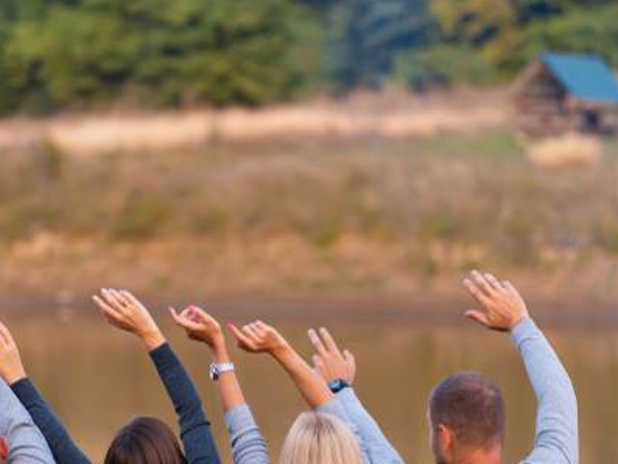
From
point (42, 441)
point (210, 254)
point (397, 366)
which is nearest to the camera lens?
point (42, 441)

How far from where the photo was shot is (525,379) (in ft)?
69.9

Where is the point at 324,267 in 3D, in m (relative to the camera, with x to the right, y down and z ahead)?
(0.28, 0.64, 32.34)

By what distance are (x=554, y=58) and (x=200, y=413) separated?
30.3 meters

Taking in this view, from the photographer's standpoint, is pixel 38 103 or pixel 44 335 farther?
pixel 38 103

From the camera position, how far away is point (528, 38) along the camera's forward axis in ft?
149

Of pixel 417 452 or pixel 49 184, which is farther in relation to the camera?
pixel 49 184

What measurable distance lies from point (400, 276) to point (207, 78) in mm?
18424

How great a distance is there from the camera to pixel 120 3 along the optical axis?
5012cm

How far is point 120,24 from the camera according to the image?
164 feet

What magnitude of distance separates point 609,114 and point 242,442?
30.6 meters

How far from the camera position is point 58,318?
30.6 m

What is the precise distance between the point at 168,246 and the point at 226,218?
1250 mm

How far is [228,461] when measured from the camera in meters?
15.2

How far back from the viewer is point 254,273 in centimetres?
3277

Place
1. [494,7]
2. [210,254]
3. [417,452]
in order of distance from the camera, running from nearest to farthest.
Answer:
1. [417,452]
2. [210,254]
3. [494,7]

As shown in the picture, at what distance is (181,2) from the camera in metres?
48.7

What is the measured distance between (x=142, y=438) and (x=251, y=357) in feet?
63.5

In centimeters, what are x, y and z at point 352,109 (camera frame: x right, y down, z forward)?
(103, -289, 4225)

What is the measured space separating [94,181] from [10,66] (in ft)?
50.0

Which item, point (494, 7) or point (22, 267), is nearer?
point (22, 267)

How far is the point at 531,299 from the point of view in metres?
29.8

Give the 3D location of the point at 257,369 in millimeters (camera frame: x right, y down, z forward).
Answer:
(-678, 1820, 23331)
